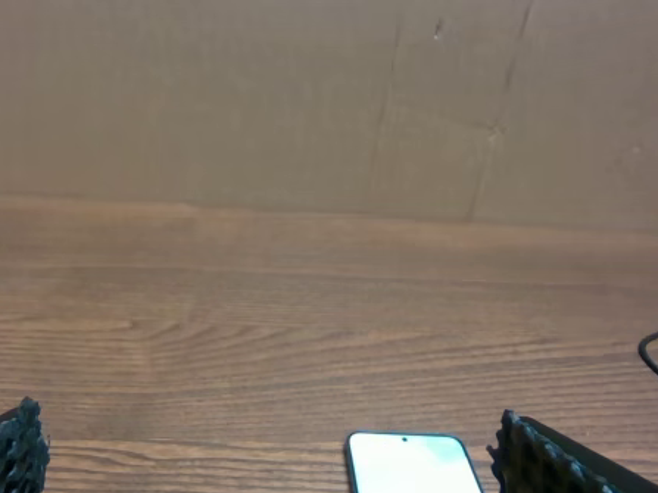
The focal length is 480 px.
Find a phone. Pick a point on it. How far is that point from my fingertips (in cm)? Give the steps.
Where the fingertips would meet: pixel (270, 434), depth ~ 9.5 cm
Phone: pixel (415, 484), depth ~ 27.9 cm
Ahead = object depth - fingertip depth = 27.9 - 9.5 = 18.4 cm
Right of the fingertips ~ 8.3 cm
Down from the fingertips ~ 9.5 cm
Straight-line distance = sqrt(ahead**2 + right**2 + down**2) = sqrt(18.4**2 + 8.3**2 + 9.5**2) = 22.3 cm
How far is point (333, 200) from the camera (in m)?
0.630
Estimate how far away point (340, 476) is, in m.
0.286
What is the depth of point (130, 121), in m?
0.569
